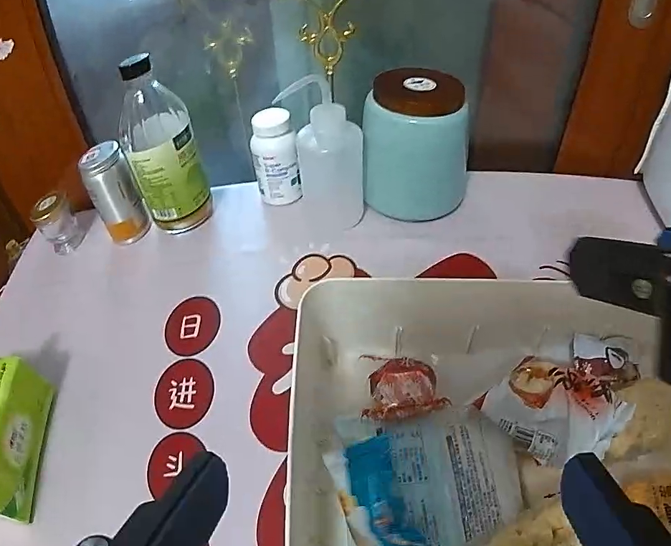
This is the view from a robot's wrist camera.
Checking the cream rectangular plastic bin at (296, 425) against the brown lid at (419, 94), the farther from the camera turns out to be the brown lid.
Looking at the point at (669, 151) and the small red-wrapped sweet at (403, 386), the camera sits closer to the small red-wrapped sweet at (403, 386).
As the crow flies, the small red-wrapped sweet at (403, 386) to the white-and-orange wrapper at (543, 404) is 3.7 in.
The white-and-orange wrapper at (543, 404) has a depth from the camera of 10.1 in.
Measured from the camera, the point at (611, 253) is 4.0 in away.
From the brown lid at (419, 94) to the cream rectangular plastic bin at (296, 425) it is 11.7 in.
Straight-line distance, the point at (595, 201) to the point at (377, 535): 17.9 in.
